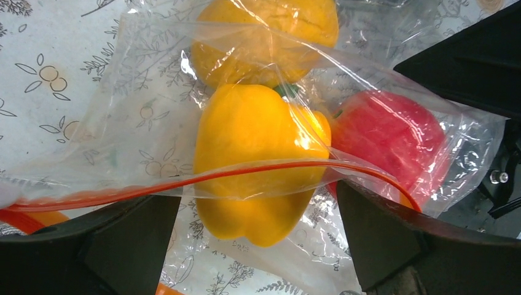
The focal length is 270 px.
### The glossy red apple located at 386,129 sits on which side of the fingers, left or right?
Right.

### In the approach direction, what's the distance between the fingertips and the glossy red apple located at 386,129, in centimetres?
About 2.0 centimetres.

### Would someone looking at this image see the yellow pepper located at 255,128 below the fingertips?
No.

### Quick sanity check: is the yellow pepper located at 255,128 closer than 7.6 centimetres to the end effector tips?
Yes.

